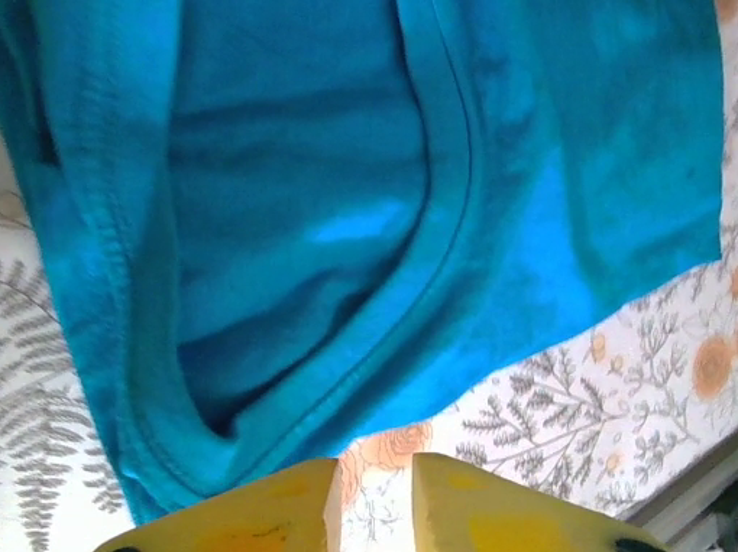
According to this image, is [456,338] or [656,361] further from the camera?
[656,361]

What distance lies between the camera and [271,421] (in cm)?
15.3

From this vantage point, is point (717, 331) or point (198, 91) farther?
point (717, 331)

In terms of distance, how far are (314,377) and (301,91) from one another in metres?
0.09

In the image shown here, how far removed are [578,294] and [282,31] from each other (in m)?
0.15

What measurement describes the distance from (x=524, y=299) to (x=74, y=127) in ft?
0.53

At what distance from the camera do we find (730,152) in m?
0.33

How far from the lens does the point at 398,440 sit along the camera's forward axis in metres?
0.23

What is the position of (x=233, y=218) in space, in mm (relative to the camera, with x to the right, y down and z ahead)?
(-38, -16, 160)

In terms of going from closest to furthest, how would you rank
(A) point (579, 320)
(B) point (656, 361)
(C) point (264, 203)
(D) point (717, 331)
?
(C) point (264, 203)
(A) point (579, 320)
(B) point (656, 361)
(D) point (717, 331)

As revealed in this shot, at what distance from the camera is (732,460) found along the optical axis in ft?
1.19

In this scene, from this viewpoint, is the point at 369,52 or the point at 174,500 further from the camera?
the point at 369,52

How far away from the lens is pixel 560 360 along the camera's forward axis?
0.27 metres

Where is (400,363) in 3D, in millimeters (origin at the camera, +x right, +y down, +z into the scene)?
(10, 28, 182)

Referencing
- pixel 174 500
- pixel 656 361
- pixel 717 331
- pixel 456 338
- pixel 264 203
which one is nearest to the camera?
pixel 174 500

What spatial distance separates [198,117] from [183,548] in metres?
0.13

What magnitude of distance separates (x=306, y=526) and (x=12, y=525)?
0.478ft

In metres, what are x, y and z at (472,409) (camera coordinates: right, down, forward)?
(0.046, 0.059, 0.249)

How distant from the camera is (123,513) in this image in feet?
0.59

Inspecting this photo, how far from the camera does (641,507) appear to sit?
12.59 inches

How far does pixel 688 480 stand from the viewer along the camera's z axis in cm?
34.0

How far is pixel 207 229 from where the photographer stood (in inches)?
6.17

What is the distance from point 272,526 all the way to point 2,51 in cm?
14.5
